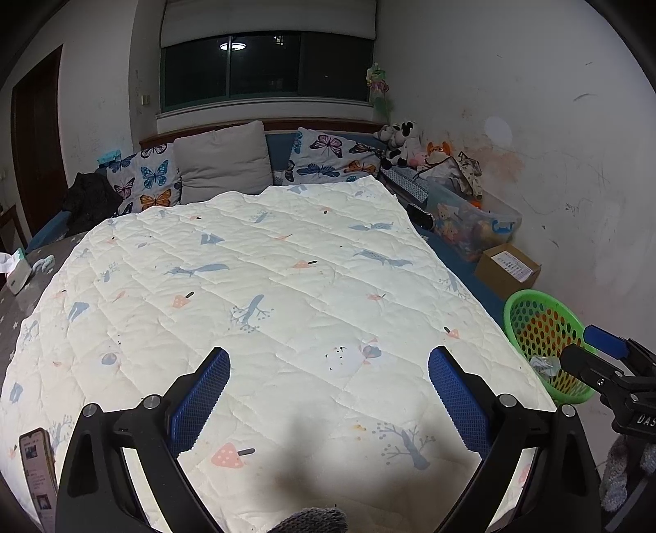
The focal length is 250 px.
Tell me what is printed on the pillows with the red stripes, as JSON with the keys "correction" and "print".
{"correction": "the printed pillows have no red stripes; they are white", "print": "butterflies"}
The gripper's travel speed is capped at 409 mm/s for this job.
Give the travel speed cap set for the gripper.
409 mm/s
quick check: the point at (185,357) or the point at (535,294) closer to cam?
point at (185,357)
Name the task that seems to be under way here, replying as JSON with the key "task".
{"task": "spreading or tidying bedding on a bed"}
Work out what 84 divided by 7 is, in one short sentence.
84 divided by 7 is 12.
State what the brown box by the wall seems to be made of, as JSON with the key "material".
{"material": "cardboard"}
